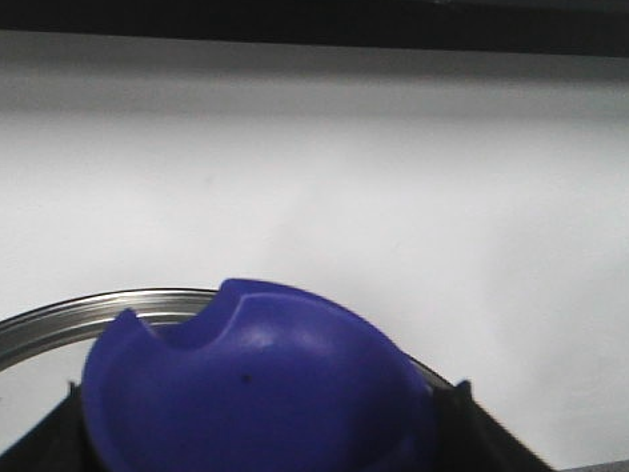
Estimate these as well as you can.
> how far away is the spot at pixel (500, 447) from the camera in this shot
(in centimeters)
9.2 centimeters.
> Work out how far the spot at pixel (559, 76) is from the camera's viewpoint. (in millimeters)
332 millimeters.
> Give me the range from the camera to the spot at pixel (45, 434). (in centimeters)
8.8 centimeters.
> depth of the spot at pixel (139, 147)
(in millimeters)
278 millimeters.
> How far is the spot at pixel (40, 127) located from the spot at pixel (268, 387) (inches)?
7.3 inches.
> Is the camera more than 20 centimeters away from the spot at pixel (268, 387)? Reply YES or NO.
NO.
